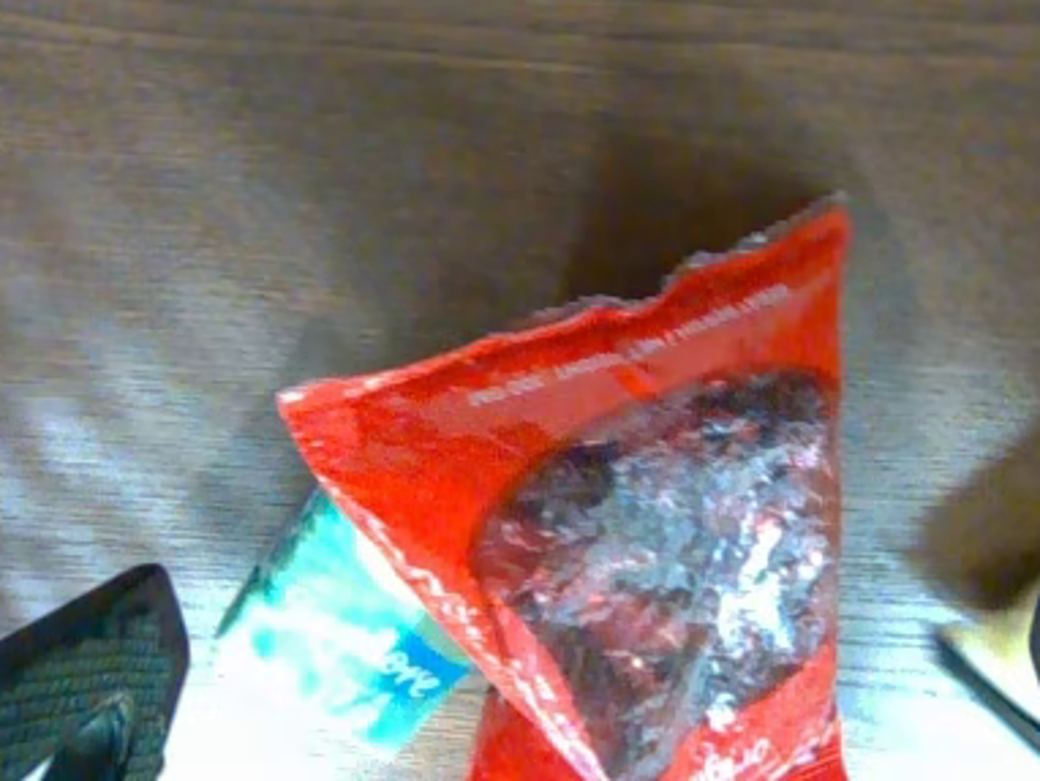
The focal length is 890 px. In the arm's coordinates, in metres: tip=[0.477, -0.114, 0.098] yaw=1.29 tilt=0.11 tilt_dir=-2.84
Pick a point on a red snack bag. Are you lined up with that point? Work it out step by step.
Red snack bag: pixel (578, 472)
Spot straight below the gripper: (633, 353)
Offset right in the image: about -0.008 m
Offset up in the image: about -0.018 m
Image right, in the arm's axes = (cos(yaw), sin(yaw)) = (cos(1.29), sin(1.29)) = (0.277, 0.961)
Image up, in the arm's axes = (-sin(yaw), cos(yaw)) = (-0.961, 0.277)
Move = offset right * image right + offset up * image up = -0.008 * (0.277, 0.961) + (-0.018) * (-0.961, 0.277) = (0.015, -0.013) m
Goal = tip + move = (0.477, -0.114) + (0.015, -0.013) = (0.492, -0.127) m
Length of the move = sqrt(0.015^2 + (-0.013)^2) = 0.01985 m
Lined up (within 0.02 m)? 0.01985 < 0.02, so yes
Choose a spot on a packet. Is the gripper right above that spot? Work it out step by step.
Packet: pixel (336, 646)
Spot straight below the gripper: (633, 353)
Offset right in the image: about -0.066 m
Offset up in the image: about -0.081 m
Image right, in the arm's axes = (cos(yaw), sin(yaw)) = (cos(1.29), sin(1.29)) = (0.277, 0.961)
Image up, in the arm's axes = (-sin(yaw), cos(yaw)) = (-0.961, 0.277)
Move = offset right * image right + offset up * image up = -0.066 * (0.277, 0.961) + (-0.081) * (-0.961, 0.277) = (0.060, -0.086) m
Goal = tip + move = (0.477, -0.114) + (0.060, -0.086) = (0.537, -0.200) m
Length of the move = sqrt(0.060^2 + (-0.086)^2) = 0.105 m
Lined up (within 0.02 m)? 0.105 >= 0.02, so no
